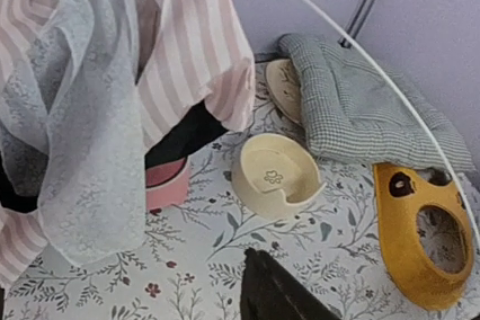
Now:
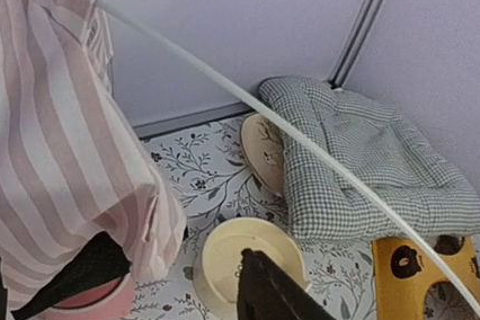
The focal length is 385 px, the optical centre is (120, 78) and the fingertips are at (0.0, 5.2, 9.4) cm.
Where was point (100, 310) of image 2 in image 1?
[163, 192]
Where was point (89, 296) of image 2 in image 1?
[161, 174]
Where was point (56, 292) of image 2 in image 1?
[154, 155]
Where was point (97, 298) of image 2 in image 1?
[164, 179]
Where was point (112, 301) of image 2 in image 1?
[172, 185]
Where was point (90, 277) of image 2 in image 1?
[174, 148]
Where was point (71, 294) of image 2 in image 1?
[156, 163]
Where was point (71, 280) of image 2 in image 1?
[166, 145]
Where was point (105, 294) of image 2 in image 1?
[169, 177]
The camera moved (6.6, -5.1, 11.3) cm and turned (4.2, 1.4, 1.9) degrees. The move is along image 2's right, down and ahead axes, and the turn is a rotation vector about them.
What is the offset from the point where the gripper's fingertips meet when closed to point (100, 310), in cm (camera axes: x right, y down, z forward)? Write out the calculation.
Same point in image 1: (163, 192)
Lens distortion: too large to triangulate
Estimated depth: about 30.5 cm
Right of the camera: about -1.8 cm
Down from the camera: about 21.0 cm
Offset = (right, down, depth) - fingertips = (-1.8, 21.0, 30.5) - (0.0, 5.2, 9.4) = (-1.8, 15.8, 21.1) cm
Between the fingers? no
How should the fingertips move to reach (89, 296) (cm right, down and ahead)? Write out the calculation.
Same point in image 1: (161, 174)
Lens distortion: too large to triangulate
Estimated depth: about 30.2 cm
Right of the camera: about -2.7 cm
Down from the camera: about 19.3 cm
Offset = (right, down, depth) - fingertips = (-2.7, 19.3, 30.2) - (0.0, 5.2, 9.4) = (-2.7, 14.1, 20.8) cm
Between the fingers? no
